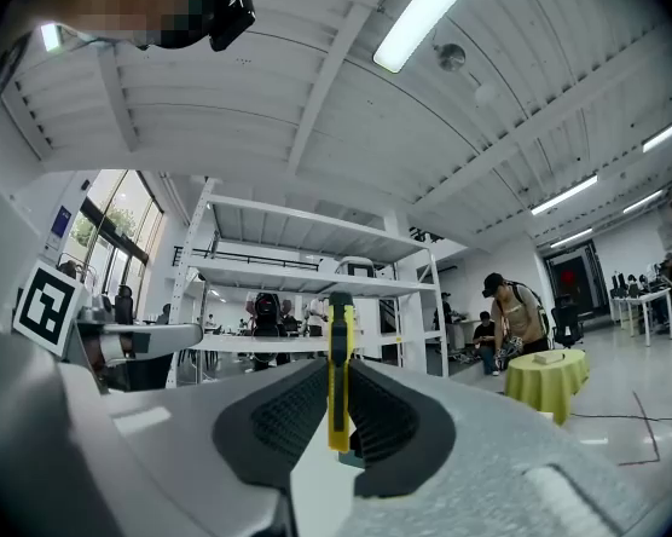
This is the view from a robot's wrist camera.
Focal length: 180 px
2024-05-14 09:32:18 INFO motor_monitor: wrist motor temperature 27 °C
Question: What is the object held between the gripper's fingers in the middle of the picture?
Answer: A yellow and black utility knife

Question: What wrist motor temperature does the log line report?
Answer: 27 °C

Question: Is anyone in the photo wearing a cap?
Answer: Yes, the person standing on the right is wearing a dark cap.

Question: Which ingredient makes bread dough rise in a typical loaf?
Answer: Yeast

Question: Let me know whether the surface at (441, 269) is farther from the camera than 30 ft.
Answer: No

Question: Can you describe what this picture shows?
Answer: A wide-angle view of a large white room with metal shelving, people and tables in the background, and a gripper in front holding a yellow and black tool.

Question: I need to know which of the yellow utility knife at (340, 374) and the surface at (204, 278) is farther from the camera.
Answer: The surface at (204, 278)

